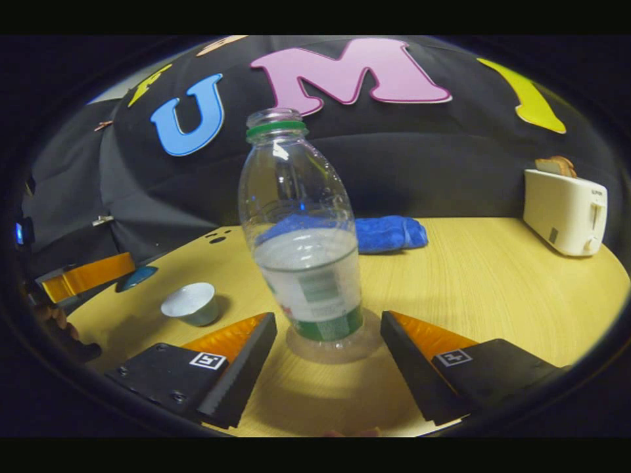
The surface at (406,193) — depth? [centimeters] About 42.4 centimeters
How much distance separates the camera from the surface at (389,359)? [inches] About 5.6 inches
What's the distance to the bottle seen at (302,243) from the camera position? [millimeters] About 106 millimeters
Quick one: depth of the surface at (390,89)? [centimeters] About 29.0 centimeters
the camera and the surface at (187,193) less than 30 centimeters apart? No
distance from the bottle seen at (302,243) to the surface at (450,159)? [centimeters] About 41.3 centimeters
